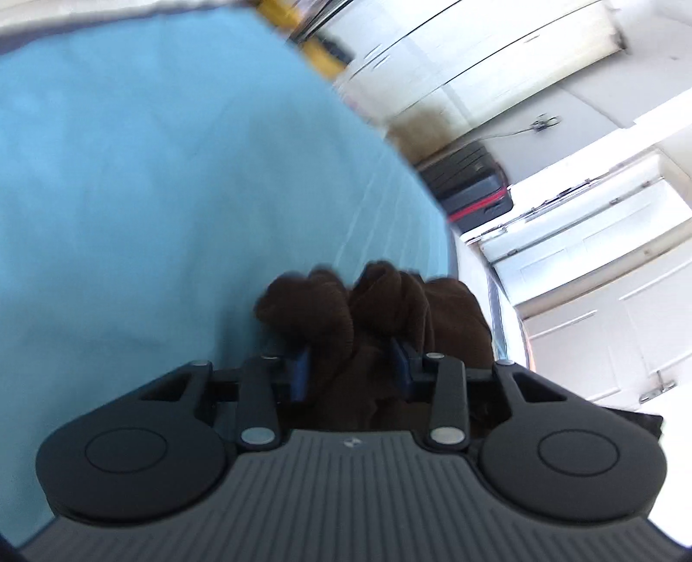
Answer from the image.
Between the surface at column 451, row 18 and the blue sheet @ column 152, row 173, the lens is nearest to the blue sheet @ column 152, row 173.
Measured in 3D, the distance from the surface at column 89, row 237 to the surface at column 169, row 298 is 5.0 cm.
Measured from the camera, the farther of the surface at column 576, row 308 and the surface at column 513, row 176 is the surface at column 576, row 308.
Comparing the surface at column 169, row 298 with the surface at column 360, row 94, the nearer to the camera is the surface at column 169, row 298.
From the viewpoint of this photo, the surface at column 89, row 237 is 10.8 cm away.
